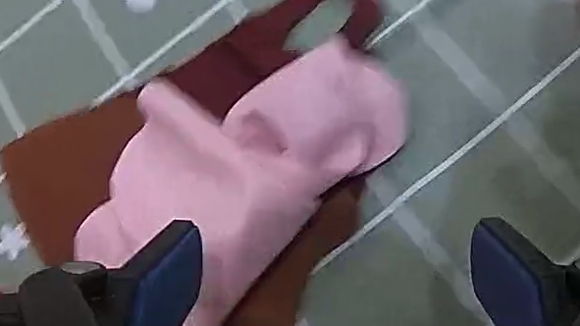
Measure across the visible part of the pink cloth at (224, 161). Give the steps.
True size ≈ 6.5 cm
Edges: (147, 85), (296, 233)
Size in the image = sqrt((296 - 147)^2 + (233 - 85)^2) = 210 px
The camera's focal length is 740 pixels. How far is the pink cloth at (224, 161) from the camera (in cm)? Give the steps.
Depth = focal length * true size / size in the image = 740 * 6.5 / 210 = 22.9 cm
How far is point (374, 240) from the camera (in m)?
0.23
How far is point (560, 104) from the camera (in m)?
0.23
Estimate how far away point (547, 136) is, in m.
0.23
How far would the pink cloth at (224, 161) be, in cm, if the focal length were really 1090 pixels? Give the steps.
Depth = focal length * true size / size in the image = 1090 * 6.5 / 210 = 33.7 cm
